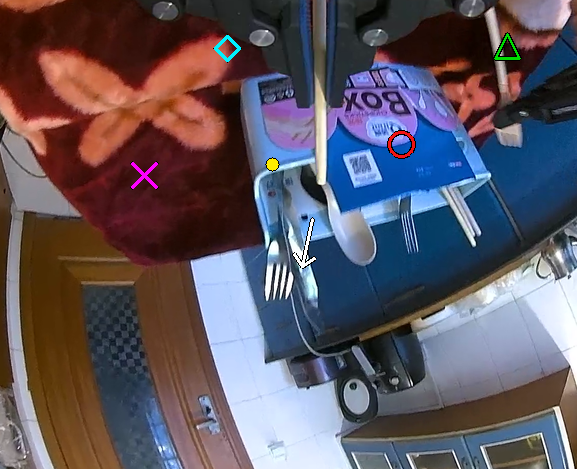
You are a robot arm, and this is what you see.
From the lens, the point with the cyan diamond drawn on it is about 18.3 cm away.
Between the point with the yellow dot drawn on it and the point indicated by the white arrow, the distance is 8.0 cm.
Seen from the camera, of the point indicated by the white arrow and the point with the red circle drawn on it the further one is the point indicated by the white arrow.
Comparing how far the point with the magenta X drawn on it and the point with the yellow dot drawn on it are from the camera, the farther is the point with the magenta X drawn on it.
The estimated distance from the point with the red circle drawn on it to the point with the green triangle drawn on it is 20.2 cm.
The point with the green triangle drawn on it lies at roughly 22.7 cm from the camera.
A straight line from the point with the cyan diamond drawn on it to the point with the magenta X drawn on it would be 15.4 cm long.
